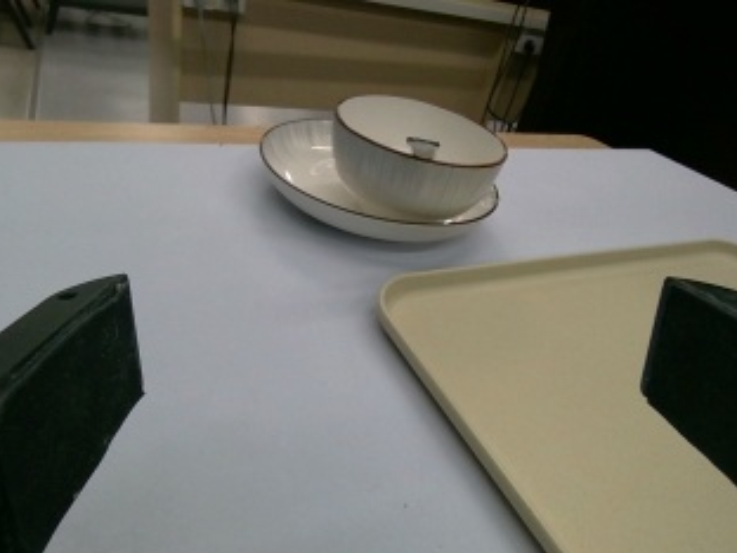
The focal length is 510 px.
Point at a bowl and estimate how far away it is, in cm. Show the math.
Position in the image: (395, 159)
Edges: (333, 131), (490, 183)
Size in pixels = sqrt((490 - 333)**2 + (183 - 131)**2) = 165 px
Actual size ~ 10.2 cm
Depth = focal length * actual size / size in pixels = 510 * 10.2 / 165 = 31.5 cm
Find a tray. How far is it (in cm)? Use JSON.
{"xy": [520, 336], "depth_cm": 28.3}
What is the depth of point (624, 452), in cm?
22.9
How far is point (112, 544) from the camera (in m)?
0.165
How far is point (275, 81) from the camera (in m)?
1.578
